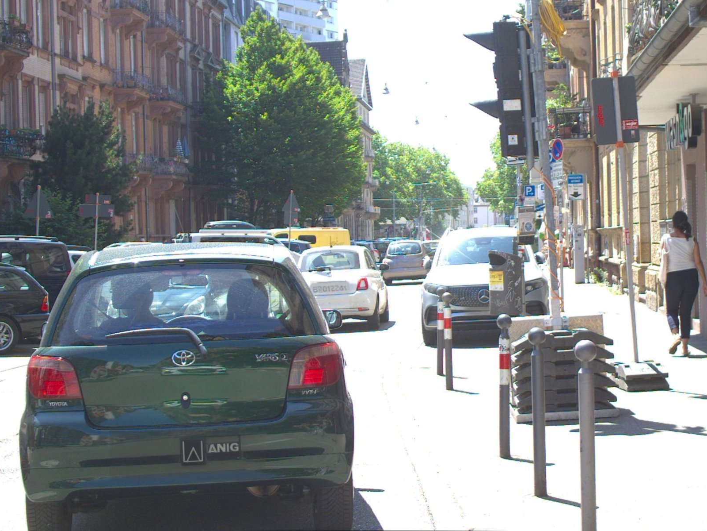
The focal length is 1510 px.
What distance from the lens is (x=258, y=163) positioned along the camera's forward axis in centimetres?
7857

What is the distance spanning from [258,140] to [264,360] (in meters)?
71.8

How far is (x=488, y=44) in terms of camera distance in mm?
12420

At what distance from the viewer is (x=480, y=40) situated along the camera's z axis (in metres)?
12.5

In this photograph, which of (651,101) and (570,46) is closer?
(651,101)

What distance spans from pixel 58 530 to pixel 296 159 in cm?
7273

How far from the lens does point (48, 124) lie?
173 feet

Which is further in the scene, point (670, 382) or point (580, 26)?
point (580, 26)

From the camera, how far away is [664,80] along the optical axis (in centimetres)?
1565

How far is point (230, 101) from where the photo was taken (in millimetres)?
79705

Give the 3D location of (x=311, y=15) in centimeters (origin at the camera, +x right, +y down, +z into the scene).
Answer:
(-137, -806, 4922)

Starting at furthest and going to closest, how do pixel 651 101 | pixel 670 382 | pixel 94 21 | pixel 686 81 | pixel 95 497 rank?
pixel 94 21
pixel 651 101
pixel 686 81
pixel 670 382
pixel 95 497

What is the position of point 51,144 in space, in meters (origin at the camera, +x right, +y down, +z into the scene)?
(-10.22, -4.08, 51.19)

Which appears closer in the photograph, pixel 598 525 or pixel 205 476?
pixel 205 476

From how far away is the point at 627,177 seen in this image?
28428mm

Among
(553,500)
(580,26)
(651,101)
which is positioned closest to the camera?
(553,500)

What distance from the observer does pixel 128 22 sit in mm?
74079

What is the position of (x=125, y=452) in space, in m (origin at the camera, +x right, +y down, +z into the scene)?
(-1.02, 0.83, 6.78)

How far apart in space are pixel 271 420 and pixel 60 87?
5662 centimetres

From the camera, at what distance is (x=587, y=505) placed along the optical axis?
8.28 meters

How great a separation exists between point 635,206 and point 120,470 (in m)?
22.3

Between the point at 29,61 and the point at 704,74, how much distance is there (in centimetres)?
4636

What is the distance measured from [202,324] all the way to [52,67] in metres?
54.2
